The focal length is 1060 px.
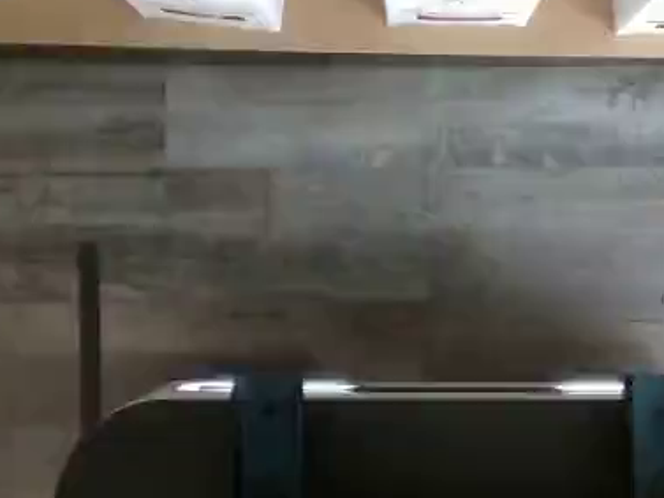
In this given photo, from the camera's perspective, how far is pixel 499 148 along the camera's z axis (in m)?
0.989

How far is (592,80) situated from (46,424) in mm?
608

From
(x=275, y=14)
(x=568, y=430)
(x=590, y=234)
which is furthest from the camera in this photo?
(x=590, y=234)

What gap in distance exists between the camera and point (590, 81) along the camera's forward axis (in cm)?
98.5

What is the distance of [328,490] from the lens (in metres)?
0.652

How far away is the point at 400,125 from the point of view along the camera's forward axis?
3.268ft

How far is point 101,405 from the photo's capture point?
1017 mm

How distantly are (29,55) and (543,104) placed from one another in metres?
0.489

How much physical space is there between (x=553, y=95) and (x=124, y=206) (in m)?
0.419

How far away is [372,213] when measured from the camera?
0.998m

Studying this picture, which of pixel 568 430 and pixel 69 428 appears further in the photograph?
pixel 69 428

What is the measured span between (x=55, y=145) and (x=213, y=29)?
203mm

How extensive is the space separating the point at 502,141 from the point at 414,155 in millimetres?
84

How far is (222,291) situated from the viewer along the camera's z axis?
1009 millimetres

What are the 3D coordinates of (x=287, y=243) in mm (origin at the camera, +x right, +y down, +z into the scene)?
(-42, -5, 1004)

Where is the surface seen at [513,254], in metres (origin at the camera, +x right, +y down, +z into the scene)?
(0.170, 0.005, 0.987)

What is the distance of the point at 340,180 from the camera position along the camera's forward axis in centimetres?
100.1

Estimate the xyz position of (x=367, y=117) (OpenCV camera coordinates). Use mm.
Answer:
(33, -125, 999)

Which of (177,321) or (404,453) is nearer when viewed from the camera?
(404,453)

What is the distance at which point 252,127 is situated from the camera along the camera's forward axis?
1.009 m

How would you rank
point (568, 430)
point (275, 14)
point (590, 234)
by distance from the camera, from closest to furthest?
point (568, 430) < point (275, 14) < point (590, 234)

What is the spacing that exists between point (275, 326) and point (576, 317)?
28.3cm
